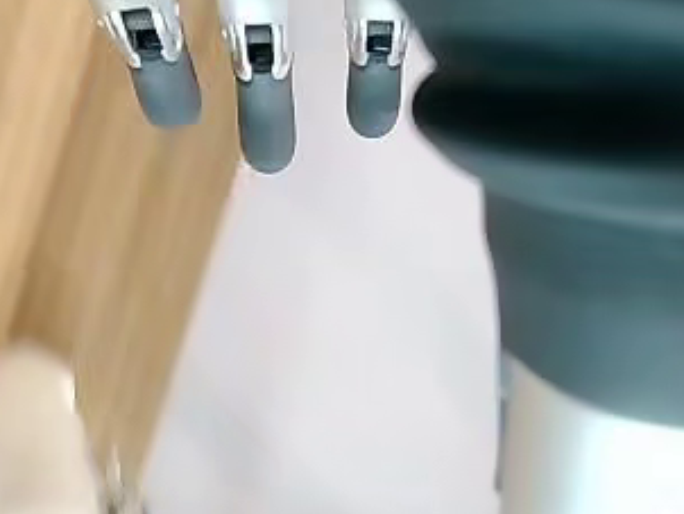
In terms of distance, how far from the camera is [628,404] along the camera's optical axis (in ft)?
0.23

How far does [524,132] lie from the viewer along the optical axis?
58 mm

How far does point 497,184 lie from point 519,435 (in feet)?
0.10

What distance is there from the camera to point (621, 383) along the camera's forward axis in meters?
0.07

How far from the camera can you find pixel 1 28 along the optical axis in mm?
161

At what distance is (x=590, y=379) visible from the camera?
0.228 feet

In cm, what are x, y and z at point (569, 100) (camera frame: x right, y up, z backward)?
(1.9, 1.3, -5.7)

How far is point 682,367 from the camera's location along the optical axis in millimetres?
66

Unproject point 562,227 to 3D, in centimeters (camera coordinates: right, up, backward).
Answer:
(2.0, 0.3, -6.2)

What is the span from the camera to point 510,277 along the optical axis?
0.07m

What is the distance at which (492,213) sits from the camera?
6.8 centimetres

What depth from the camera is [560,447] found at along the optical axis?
0.07 metres

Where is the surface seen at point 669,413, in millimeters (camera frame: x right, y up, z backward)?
(32, -15, -70)
